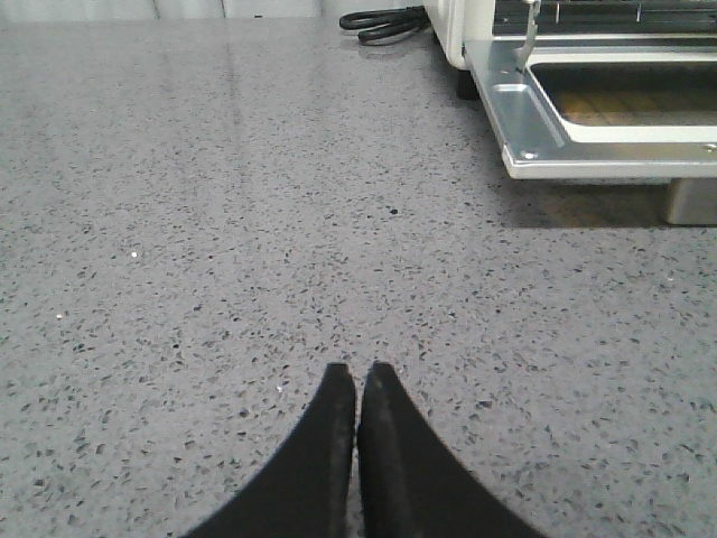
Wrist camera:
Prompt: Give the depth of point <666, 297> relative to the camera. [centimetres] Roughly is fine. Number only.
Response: 21

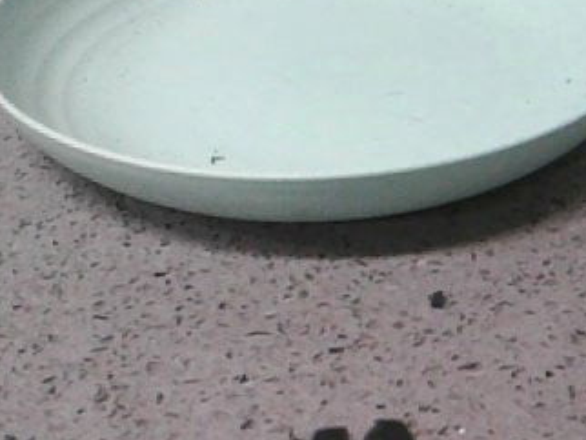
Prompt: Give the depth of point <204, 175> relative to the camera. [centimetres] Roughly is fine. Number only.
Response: 20

